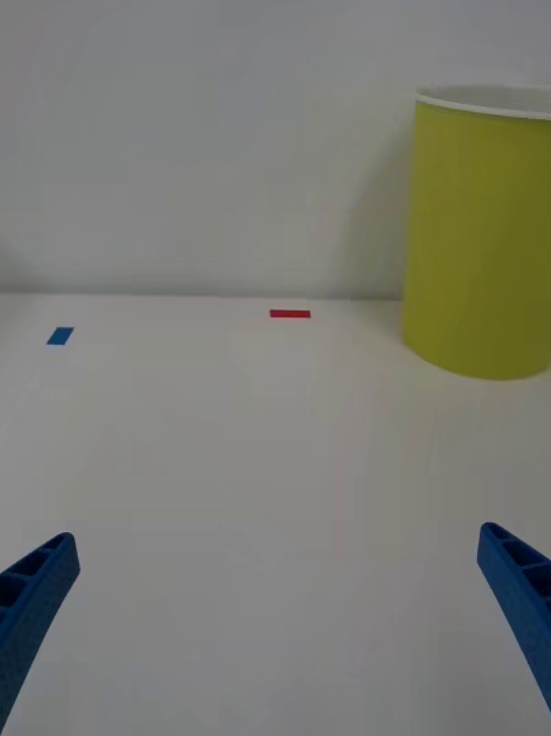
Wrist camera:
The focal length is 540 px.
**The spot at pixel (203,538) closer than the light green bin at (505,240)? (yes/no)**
Yes.

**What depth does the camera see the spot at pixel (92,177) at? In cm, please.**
58.5 cm.

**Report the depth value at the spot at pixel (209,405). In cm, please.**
46.4 cm.

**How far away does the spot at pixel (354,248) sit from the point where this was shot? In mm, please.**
627 mm.

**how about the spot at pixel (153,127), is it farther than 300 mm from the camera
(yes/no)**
Yes.

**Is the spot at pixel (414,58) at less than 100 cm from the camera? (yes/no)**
Yes.

